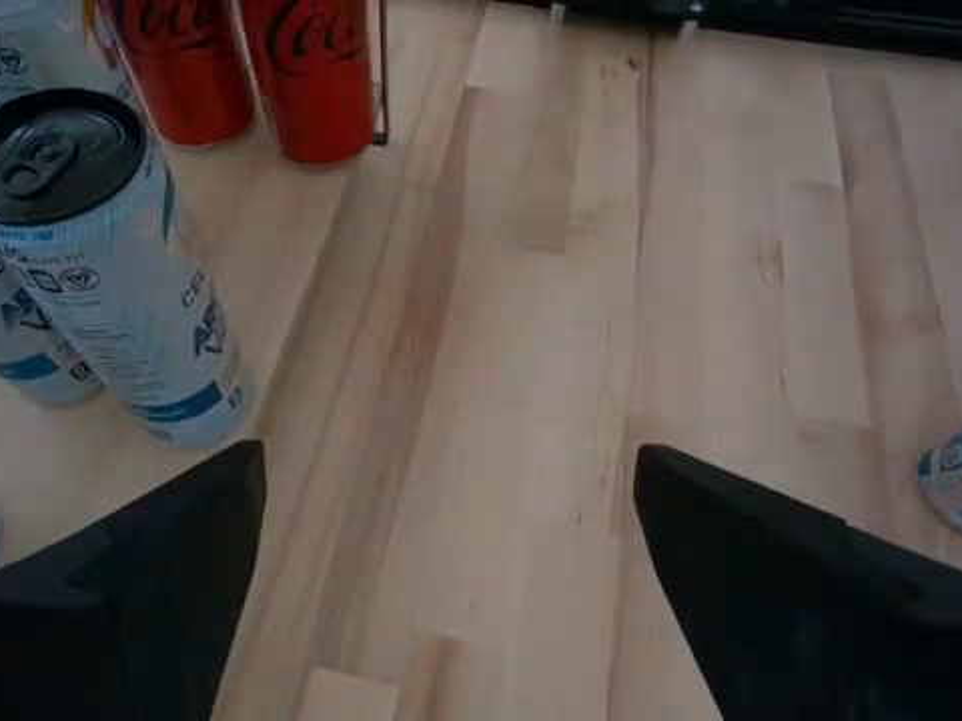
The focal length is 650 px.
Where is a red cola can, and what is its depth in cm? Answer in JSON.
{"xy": [309, 39], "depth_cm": 33.4}
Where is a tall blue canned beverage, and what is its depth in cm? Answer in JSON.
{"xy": [59, 177], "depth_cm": 17.9}
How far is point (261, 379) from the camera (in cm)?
32.5
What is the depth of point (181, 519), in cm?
7.4
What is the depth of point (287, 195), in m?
0.385
